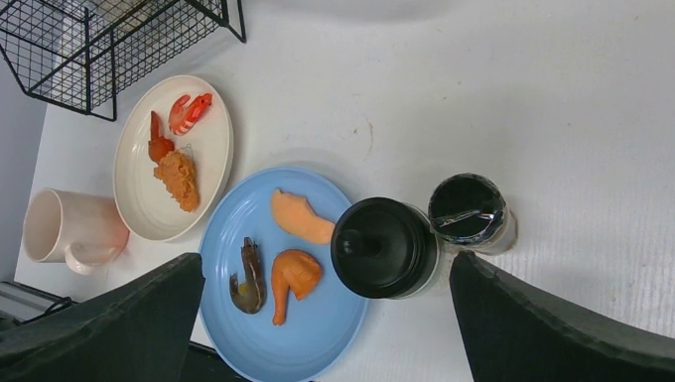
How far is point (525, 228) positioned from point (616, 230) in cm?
5.8

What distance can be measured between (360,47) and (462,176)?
22.6cm

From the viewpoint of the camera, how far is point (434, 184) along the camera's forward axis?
0.362 metres

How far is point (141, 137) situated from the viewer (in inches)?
21.69

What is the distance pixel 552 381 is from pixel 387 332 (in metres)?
0.288

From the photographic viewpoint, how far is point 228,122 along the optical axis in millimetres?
463

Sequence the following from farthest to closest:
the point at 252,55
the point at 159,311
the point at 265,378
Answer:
1. the point at 252,55
2. the point at 265,378
3. the point at 159,311

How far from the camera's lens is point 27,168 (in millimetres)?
738

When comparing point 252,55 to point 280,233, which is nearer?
point 280,233

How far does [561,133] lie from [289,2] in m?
0.316

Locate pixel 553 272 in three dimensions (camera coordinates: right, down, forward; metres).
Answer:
(0.155, 0.059, 0.306)

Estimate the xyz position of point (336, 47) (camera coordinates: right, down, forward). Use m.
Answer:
(-0.002, -0.145, 0.438)

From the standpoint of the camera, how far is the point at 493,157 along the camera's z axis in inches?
13.45

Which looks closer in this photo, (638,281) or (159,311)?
(159,311)

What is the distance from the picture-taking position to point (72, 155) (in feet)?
2.125

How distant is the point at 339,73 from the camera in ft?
1.407

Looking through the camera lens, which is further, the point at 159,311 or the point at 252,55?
the point at 252,55

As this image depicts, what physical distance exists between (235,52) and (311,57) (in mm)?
111

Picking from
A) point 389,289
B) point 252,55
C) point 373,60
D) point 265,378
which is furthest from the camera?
point 252,55

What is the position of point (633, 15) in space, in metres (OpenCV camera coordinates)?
(0.211, -0.125, 0.312)

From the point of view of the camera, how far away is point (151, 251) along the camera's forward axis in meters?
0.522

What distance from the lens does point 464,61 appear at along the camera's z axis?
36.8cm

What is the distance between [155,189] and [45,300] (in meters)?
0.281
